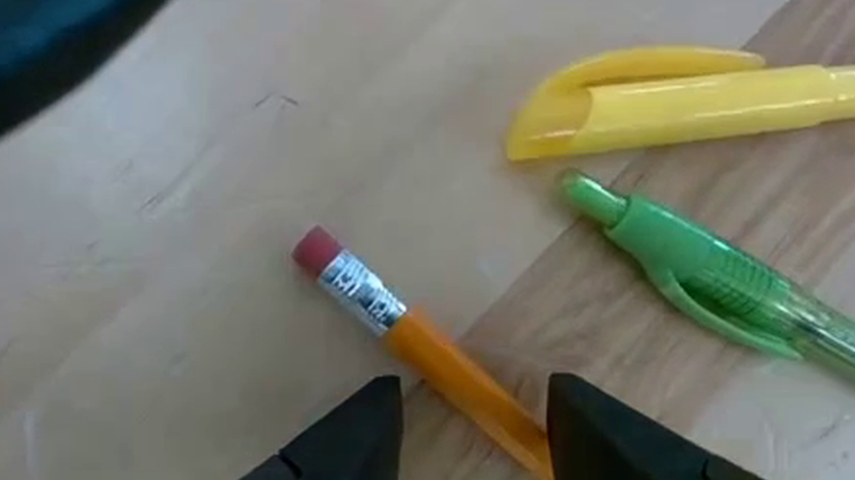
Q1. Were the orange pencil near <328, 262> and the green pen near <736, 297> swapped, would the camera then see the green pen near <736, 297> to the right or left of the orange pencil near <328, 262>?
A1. left

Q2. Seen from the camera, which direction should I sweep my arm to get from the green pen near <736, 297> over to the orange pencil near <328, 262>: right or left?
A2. left

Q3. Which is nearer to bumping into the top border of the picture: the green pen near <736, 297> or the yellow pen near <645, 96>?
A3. the yellow pen

